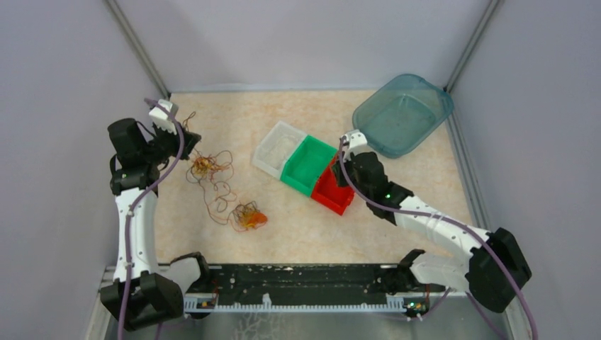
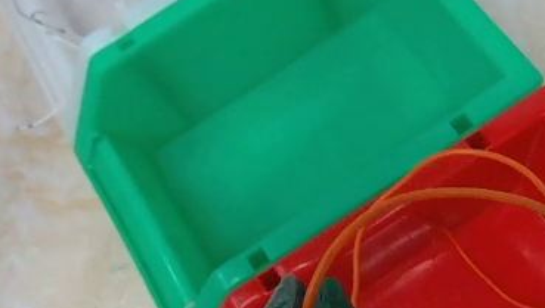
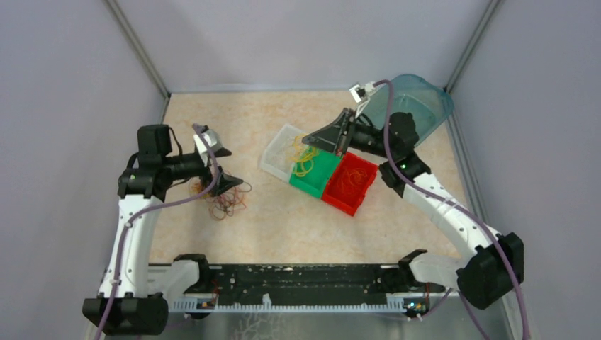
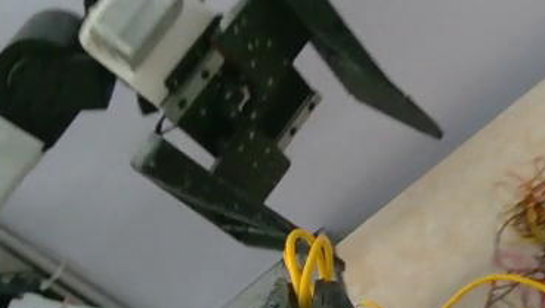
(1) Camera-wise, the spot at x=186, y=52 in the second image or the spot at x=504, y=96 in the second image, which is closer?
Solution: the spot at x=504, y=96 in the second image
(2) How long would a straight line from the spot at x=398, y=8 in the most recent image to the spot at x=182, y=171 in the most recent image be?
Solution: approximately 49.8 centimeters
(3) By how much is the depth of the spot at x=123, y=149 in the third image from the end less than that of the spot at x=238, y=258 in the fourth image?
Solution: 59.5 centimeters
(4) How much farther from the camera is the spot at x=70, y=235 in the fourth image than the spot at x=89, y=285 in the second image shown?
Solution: 53.4 centimeters
